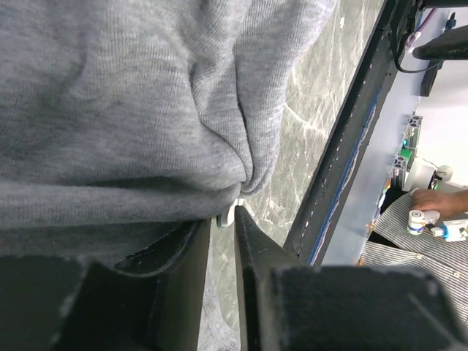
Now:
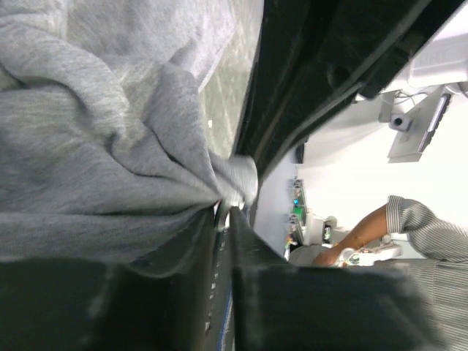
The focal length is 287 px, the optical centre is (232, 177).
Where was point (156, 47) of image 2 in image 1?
out of view
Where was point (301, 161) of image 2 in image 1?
[427, 94]
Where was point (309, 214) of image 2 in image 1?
[418, 159]
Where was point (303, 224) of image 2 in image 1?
[407, 169]
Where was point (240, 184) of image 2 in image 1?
moved
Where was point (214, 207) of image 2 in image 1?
moved
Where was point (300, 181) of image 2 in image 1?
[419, 119]
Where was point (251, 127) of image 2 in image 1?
moved
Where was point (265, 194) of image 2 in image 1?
[378, 128]
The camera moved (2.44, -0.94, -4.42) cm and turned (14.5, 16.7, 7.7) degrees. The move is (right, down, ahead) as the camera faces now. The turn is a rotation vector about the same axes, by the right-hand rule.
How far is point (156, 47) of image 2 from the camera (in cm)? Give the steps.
Match in image 1: out of view, so can't triangulate
Estimated depth ≈ 21.3 cm
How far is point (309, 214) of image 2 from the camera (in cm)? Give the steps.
Match in image 1: (418, 159)
Lens distortion: small
Corrected for the turn = (418, 159) rotated by (-14.5, -16.7, -7.7) degrees = (317, 213)
Disparity in x = 317 − 309 = 8 px, too small to triangulate
Estimated depth ≈ 113.9 cm
